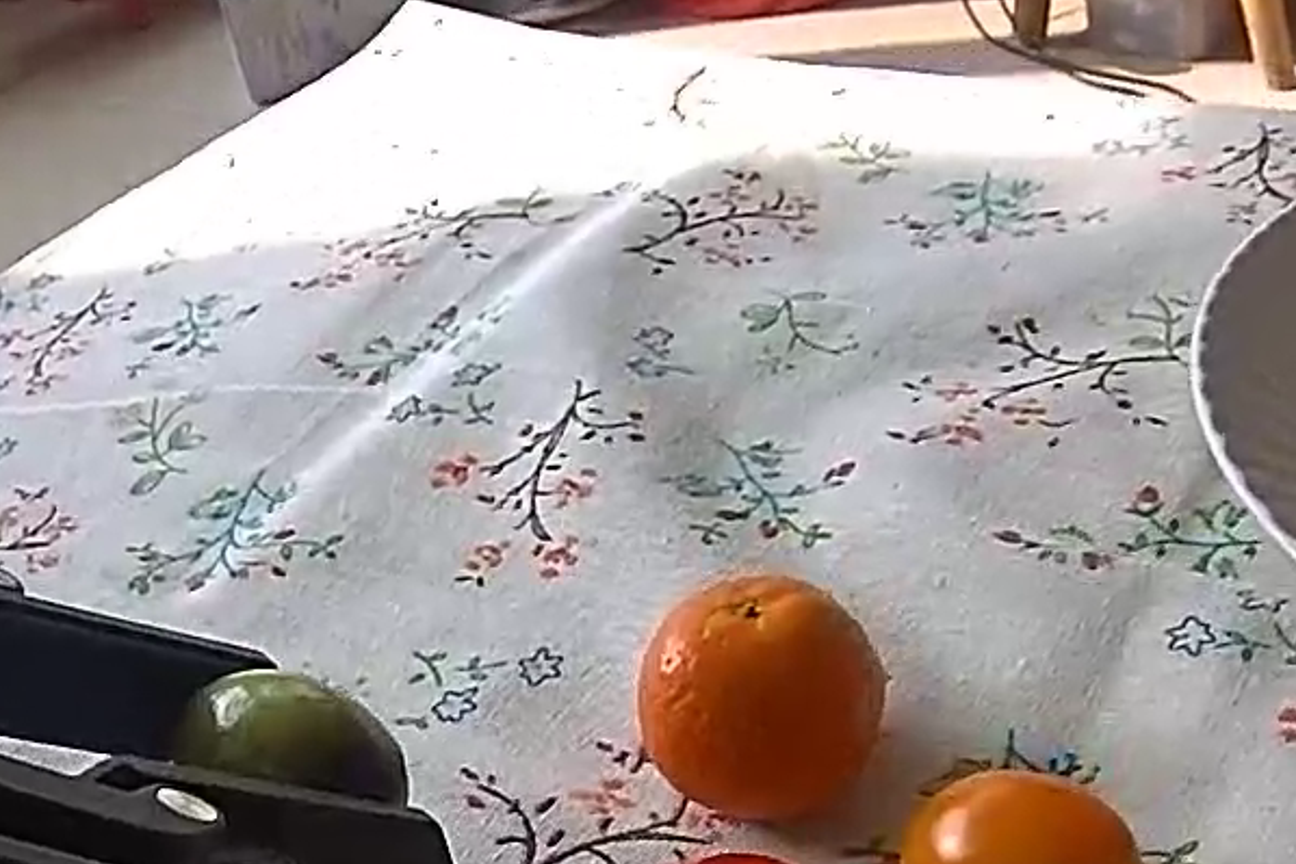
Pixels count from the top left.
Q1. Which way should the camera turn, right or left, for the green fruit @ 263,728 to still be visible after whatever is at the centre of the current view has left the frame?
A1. left

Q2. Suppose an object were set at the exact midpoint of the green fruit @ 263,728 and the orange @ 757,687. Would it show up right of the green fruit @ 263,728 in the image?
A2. yes

